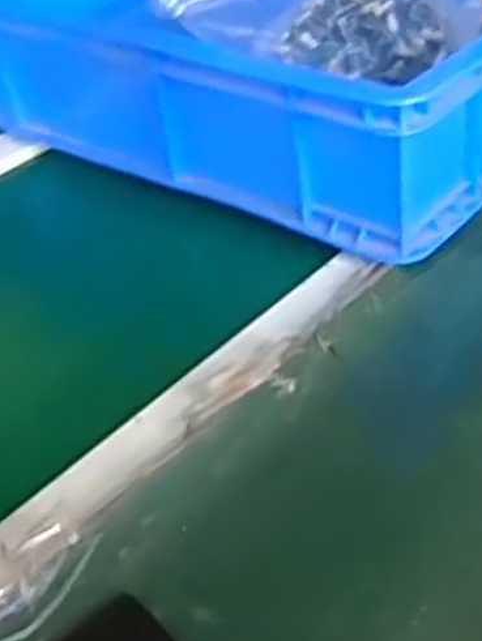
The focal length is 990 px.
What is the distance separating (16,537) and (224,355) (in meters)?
0.154

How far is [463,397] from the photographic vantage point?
53.3cm

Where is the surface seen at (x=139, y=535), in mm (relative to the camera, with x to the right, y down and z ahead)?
(-45, 97, 463)

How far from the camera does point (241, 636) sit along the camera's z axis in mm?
423

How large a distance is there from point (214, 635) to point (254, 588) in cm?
2.7

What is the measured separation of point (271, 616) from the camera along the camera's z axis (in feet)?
1.413

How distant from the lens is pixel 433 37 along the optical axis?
739 millimetres

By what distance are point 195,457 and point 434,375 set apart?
0.143 meters

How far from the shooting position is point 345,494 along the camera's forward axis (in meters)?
0.483

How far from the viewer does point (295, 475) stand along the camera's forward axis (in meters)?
0.490

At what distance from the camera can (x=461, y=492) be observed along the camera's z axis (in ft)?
1.587

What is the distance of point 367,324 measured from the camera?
568 millimetres

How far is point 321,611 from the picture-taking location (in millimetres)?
436

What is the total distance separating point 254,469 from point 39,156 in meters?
0.425

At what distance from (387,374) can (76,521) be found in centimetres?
18.3

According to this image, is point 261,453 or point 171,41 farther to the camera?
point 171,41

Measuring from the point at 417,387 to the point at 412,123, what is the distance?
15.0cm

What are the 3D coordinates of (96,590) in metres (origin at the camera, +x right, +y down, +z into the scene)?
(-0.061, 0.115, 0.442)

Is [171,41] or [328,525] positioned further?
[171,41]

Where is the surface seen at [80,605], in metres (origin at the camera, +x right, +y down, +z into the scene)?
(-0.067, 0.120, 0.439)
